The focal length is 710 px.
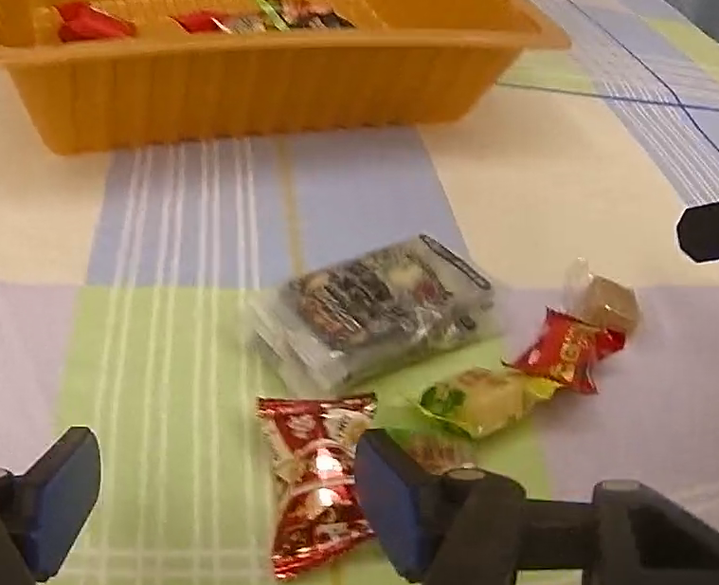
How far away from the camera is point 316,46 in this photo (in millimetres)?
267

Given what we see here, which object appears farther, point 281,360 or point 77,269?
point 77,269

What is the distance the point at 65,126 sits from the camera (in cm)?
26.8

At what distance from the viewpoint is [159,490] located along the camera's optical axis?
0.186m

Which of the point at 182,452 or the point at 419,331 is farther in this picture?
the point at 419,331

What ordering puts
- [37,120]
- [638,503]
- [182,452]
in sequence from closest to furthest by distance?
[638,503] → [182,452] → [37,120]

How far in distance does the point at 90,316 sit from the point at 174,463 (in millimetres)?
64

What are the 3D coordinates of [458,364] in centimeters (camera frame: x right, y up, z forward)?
(3.5, -2.5, 24.2)

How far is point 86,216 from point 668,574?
24.4cm

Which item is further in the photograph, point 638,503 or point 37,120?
point 37,120

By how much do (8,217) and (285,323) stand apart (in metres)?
0.124

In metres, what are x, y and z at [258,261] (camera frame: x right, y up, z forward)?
(-0.038, 0.012, 0.262)

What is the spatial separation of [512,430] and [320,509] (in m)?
0.078

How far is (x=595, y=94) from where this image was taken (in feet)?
1.430

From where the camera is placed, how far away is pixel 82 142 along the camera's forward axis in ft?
0.921

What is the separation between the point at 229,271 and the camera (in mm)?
254

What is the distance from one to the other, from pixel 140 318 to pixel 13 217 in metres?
0.075

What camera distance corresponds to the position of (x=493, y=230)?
11.98 inches

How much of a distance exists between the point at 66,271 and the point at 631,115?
1.166 ft

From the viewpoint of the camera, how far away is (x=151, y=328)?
0.744 feet

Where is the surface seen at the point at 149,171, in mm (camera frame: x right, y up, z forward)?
(-89, 52, 288)

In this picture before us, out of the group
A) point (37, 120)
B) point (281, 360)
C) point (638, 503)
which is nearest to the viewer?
point (638, 503)

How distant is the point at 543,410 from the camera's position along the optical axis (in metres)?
0.236
